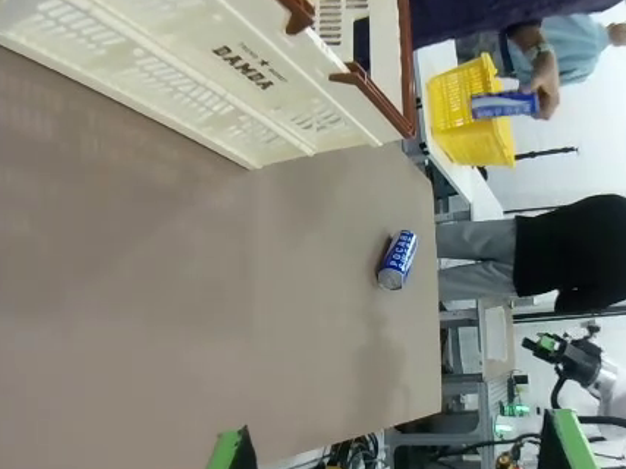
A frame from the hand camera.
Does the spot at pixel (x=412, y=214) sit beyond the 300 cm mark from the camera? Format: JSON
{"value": false}

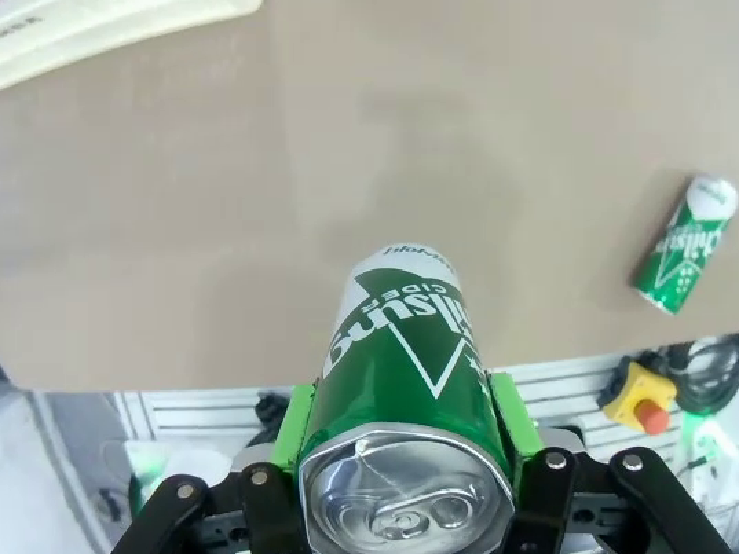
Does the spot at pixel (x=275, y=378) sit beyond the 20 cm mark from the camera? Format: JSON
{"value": true}

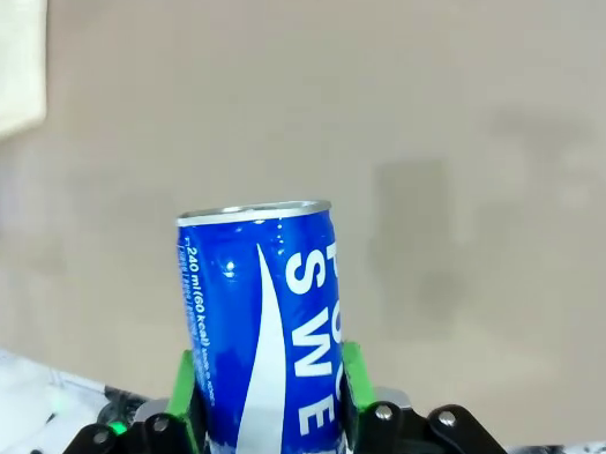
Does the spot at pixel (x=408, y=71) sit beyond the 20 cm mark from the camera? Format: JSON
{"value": true}

